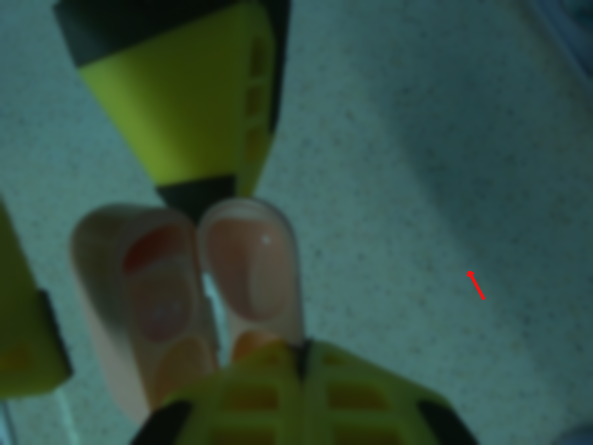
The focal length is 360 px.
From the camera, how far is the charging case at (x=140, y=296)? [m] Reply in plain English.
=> Maybe 0.077 metres.
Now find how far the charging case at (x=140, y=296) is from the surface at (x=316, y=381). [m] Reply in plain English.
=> Close to 0.041 metres.
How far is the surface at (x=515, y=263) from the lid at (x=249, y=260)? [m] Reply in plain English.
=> It comes to 0.183 metres.
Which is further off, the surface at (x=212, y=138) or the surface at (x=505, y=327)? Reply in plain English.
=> The surface at (x=505, y=327) is the farther one.
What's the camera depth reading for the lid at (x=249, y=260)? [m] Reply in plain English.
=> Close to 0.084 metres.
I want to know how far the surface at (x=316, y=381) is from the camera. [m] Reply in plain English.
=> It's 0.069 metres away.
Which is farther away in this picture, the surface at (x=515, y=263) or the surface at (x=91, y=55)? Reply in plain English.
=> The surface at (x=515, y=263) is more distant.
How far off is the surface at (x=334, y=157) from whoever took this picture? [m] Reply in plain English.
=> It's about 0.235 metres away.
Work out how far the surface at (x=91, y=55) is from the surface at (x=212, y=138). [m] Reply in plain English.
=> Around 0.039 metres, point to point.
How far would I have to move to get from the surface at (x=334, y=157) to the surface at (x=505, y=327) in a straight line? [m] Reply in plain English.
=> Looks like 0.142 metres.
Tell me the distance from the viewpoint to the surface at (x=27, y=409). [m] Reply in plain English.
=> The camera is 0.257 metres from the surface at (x=27, y=409).
